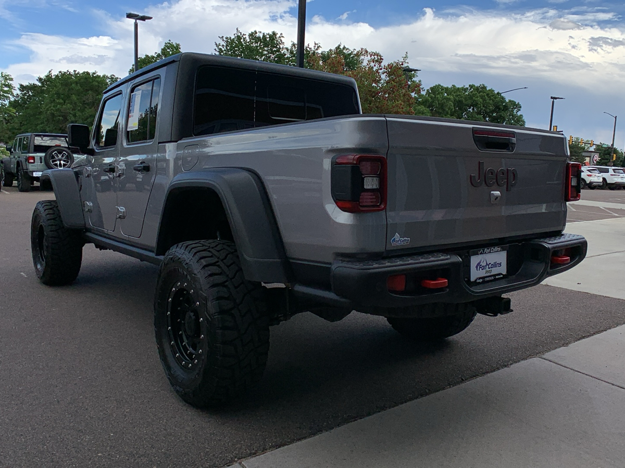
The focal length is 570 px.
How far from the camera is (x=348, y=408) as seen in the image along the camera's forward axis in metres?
3.18

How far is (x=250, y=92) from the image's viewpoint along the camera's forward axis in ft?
13.8

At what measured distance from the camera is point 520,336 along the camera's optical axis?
4523 millimetres

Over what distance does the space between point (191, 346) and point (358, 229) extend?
1329 mm

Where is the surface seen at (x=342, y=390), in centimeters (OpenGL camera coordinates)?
(18, -95, -342)

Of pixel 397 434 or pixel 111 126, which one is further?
pixel 111 126

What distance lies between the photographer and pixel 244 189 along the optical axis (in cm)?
294

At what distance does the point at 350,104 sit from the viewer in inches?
188

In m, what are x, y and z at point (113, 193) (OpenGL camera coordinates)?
(-1.60, 0.33, -4.63)

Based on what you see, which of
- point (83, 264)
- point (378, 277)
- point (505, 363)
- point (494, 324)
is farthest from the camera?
point (83, 264)

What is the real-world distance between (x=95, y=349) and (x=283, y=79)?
7.90 ft

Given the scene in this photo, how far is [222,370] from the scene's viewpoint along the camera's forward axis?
2870 mm

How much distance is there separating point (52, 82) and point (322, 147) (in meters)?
61.7

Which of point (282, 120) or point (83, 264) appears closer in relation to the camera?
point (282, 120)

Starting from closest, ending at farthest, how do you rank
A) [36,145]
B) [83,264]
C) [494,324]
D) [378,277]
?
[378,277] < [494,324] < [83,264] < [36,145]

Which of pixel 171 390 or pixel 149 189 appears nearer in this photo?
pixel 171 390

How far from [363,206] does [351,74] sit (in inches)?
948

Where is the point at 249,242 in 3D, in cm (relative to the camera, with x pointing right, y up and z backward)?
(-32, -4, -286)

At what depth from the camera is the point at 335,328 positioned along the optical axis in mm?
4704

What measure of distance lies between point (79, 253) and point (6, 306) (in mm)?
878

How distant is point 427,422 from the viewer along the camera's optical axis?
300cm

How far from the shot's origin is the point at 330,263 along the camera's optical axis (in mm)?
2643

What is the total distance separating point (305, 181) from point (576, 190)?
2028 millimetres
